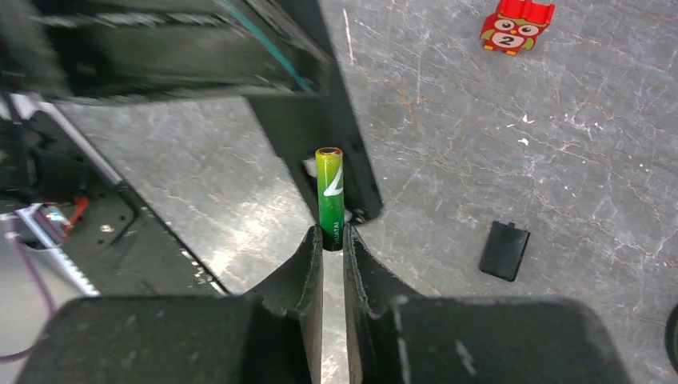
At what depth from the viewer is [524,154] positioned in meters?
0.373

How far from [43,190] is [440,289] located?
1.454ft

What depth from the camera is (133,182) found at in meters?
0.427

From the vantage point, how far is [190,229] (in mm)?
414

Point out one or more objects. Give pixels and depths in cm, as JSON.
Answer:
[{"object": "small black battery cover", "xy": [504, 250], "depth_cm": 36.5}, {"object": "remote", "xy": [340, 136], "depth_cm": 14.3}, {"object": "bright green battery", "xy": [329, 192], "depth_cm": 13.1}, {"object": "red-and-white box", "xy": [516, 24], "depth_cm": 32.7}]

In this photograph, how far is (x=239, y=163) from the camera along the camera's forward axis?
0.411 metres

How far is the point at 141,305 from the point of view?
34mm

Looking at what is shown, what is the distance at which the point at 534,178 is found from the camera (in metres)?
0.370

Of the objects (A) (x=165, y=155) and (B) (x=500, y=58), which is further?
(A) (x=165, y=155)

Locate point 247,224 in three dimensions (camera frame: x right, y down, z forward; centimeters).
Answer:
(-10.5, 3.7, 40.5)

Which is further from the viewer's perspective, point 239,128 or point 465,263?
point 239,128

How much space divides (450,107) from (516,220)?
0.142 m

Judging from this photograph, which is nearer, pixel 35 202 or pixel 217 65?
pixel 217 65

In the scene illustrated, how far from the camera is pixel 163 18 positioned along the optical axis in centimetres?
10.1

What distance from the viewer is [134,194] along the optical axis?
0.426 m

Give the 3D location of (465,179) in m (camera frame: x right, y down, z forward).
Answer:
(0.141, -0.014, 0.379)

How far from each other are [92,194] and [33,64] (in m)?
0.397

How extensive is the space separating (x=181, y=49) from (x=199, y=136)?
13.22 inches
